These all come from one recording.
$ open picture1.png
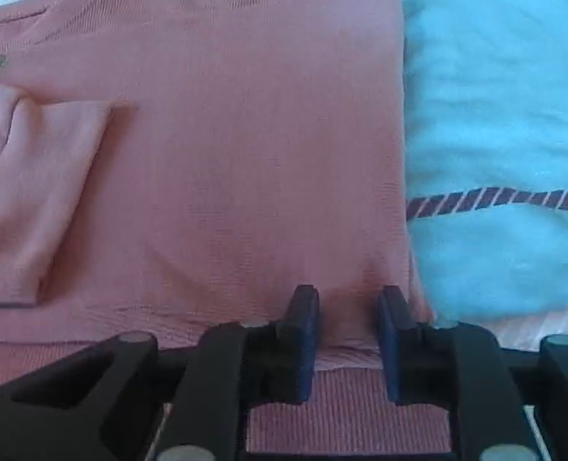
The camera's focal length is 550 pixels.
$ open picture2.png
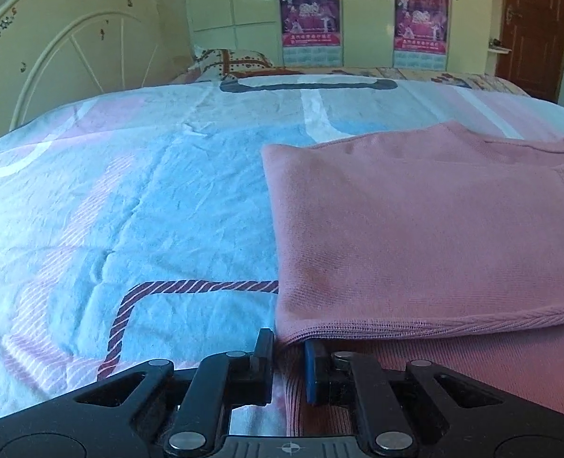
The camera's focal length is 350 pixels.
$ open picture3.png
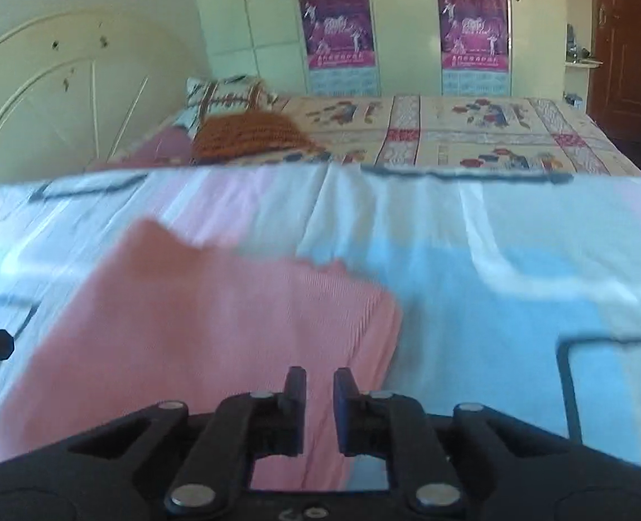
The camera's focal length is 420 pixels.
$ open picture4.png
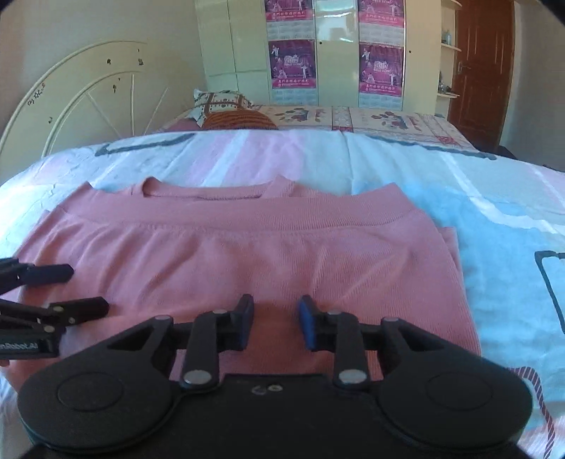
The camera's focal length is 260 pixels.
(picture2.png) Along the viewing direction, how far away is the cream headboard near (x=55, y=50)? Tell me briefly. I'd estimate 30.2 in.
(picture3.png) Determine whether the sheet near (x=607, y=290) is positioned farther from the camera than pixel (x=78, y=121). No.
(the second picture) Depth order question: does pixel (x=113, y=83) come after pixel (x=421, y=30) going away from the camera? No.
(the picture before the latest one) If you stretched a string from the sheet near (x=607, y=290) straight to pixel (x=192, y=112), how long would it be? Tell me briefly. ~61.7 in
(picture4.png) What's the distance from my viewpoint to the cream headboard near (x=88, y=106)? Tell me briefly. About 34.4 in from the camera.
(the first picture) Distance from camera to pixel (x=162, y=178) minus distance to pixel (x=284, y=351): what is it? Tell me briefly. Around 3.9 in deeper.
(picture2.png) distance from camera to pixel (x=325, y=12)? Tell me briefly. Pixel (x=325, y=12) sits about 77.2 in away.
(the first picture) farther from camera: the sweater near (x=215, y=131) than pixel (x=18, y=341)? Yes.
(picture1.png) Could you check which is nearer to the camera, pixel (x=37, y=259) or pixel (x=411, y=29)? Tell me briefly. Pixel (x=37, y=259) is nearer the lens.
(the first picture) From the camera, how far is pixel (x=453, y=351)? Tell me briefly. The depth is 3.7 in.
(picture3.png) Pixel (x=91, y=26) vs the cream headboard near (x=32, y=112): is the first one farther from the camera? Yes.
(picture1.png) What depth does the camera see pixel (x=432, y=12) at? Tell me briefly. That's 10.1 in.
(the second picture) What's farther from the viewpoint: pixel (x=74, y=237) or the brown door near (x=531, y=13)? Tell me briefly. The brown door near (x=531, y=13) is farther.
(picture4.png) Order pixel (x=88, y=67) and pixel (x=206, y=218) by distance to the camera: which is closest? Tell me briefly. Closer: pixel (x=206, y=218)
